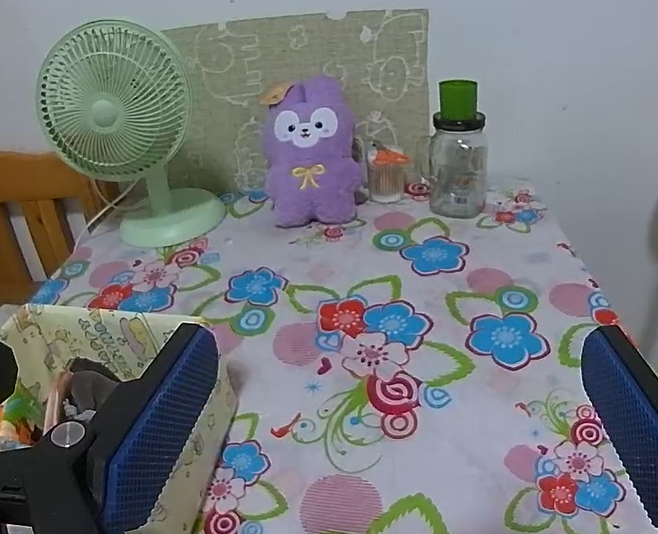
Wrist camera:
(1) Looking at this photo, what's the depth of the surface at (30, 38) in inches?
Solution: 28.2 inches.
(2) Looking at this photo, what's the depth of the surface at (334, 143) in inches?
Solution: 27.0 inches.
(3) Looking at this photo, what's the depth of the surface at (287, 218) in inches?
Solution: 27.7 inches.
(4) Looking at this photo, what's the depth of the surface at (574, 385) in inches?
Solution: 15.4 inches.
